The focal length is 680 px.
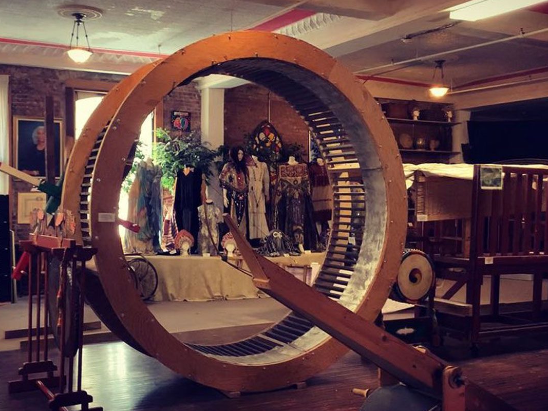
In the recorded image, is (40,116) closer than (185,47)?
No

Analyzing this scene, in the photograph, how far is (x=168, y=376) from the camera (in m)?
4.83

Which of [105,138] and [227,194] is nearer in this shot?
[105,138]

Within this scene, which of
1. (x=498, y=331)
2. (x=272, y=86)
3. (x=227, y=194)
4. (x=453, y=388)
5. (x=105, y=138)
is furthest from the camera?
(x=227, y=194)

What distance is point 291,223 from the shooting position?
33.9 feet

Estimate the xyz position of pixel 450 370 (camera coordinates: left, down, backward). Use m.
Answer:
(-0.72, 0.68, -2.81)

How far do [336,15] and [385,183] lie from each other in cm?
363

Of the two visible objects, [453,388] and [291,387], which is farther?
[291,387]

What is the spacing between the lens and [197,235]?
32.0 feet

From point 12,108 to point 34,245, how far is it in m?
5.92

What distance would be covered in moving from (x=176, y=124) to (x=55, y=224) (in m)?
6.87

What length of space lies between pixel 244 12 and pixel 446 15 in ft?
7.40

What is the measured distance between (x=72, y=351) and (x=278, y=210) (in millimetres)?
6570

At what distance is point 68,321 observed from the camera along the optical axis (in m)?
4.52

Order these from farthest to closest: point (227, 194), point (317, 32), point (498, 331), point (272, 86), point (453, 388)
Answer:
point (227, 194)
point (317, 32)
point (498, 331)
point (272, 86)
point (453, 388)

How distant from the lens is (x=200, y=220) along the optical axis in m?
9.67

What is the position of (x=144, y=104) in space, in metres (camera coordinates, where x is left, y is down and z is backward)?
(0.78, -0.61, -4.04)

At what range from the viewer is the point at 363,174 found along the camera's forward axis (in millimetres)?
5034

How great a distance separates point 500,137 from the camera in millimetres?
13529

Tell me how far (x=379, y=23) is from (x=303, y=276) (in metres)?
2.97

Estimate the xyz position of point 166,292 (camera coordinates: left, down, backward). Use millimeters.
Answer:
(1393, 1118, -8682)

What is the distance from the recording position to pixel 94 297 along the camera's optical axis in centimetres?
412

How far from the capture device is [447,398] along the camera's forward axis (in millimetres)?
2803
